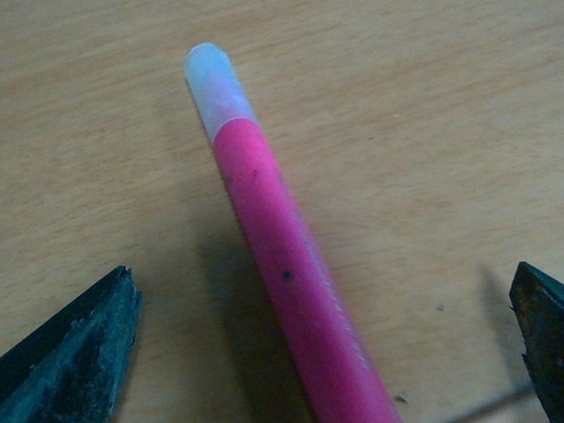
What's the z-distance of the white rounded cap from the camera? 13.2 cm
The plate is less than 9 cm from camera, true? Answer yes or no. plate not visible
